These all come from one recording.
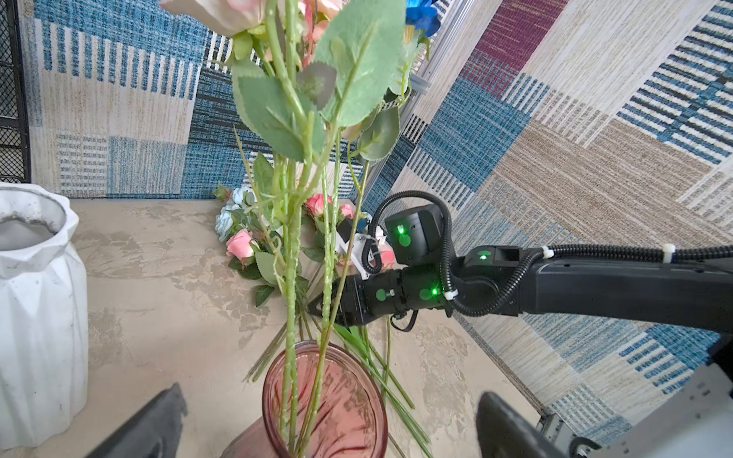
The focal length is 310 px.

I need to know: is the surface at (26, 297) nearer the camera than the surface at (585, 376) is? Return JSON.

{"answer": true}

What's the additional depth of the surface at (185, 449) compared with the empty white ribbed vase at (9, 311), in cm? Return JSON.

{"answer_cm": 15.0}

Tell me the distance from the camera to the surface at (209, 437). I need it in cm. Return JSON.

{"answer_cm": 33.8}

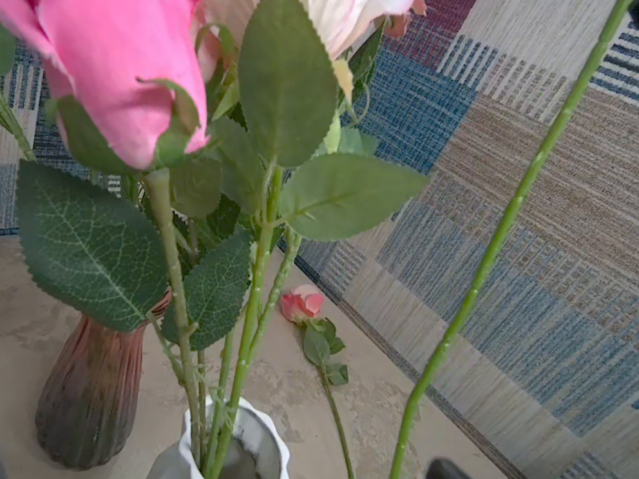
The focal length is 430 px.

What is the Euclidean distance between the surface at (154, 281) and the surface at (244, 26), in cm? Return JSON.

{"answer_cm": 9.3}

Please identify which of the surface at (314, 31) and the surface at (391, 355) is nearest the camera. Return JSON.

{"answer": "surface at (314, 31)"}

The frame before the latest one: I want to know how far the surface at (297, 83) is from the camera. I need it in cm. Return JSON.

{"answer_cm": 12.3}

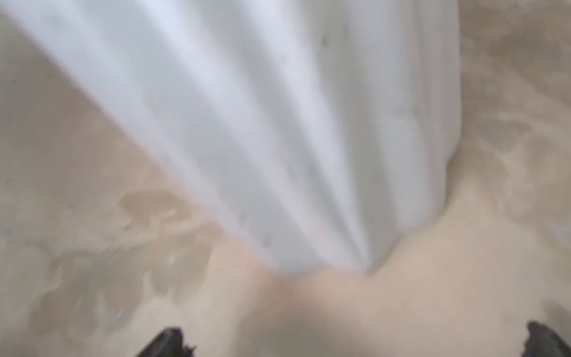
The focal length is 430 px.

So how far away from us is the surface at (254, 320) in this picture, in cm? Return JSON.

{"answer_cm": 12.7}

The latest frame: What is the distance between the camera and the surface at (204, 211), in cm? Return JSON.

{"answer_cm": 15.0}

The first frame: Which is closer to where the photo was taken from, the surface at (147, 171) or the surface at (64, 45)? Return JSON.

{"answer": "surface at (64, 45)"}

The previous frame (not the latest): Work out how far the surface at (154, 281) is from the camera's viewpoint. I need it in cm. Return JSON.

{"answer_cm": 15.3}

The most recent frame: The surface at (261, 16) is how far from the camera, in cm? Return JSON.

{"answer_cm": 5.3}

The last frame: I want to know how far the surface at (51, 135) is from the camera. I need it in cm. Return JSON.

{"answer_cm": 19.7}

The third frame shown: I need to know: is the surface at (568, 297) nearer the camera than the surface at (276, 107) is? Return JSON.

{"answer": false}

